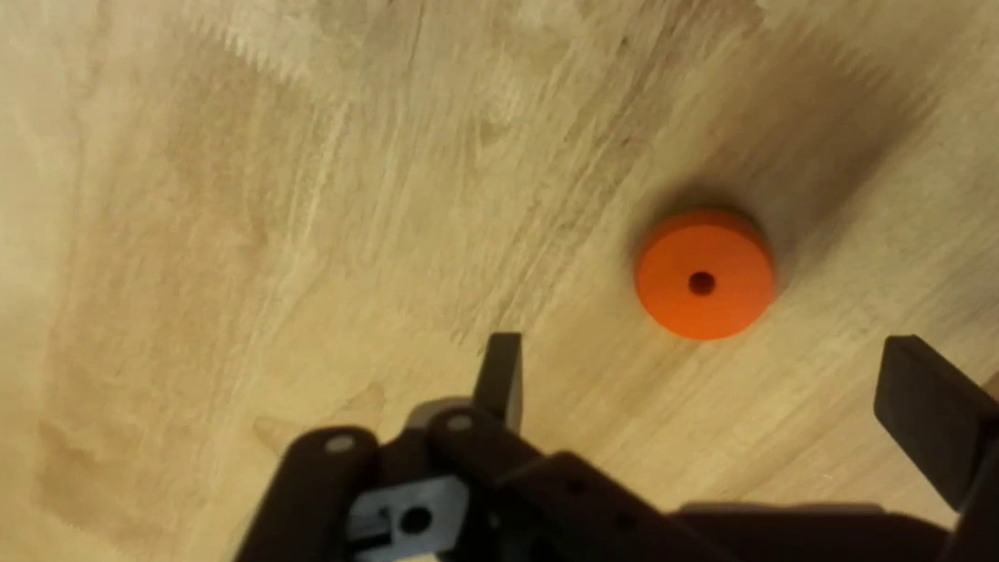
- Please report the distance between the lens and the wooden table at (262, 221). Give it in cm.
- 20.7 cm
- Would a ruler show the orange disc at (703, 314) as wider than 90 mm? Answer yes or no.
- no
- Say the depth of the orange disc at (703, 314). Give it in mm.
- 181 mm
